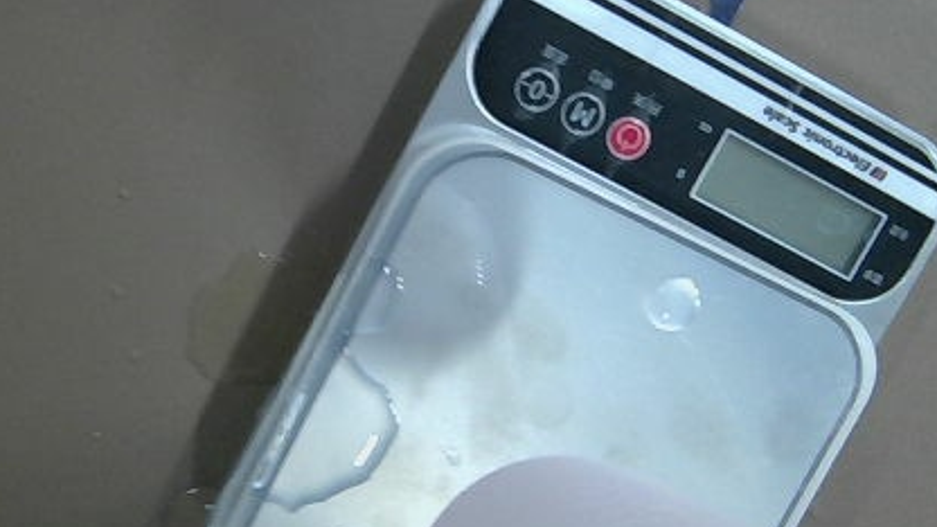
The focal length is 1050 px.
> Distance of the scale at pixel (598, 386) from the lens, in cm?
28.3 cm, roughly.
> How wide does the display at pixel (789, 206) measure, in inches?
roughly 0.8 in
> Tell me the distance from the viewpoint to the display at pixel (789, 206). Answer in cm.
Maybe 29.3 cm.
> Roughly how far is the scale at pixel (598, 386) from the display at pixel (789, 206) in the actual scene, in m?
It comes to 0.075 m.
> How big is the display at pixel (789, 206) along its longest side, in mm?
Looks like 52 mm.
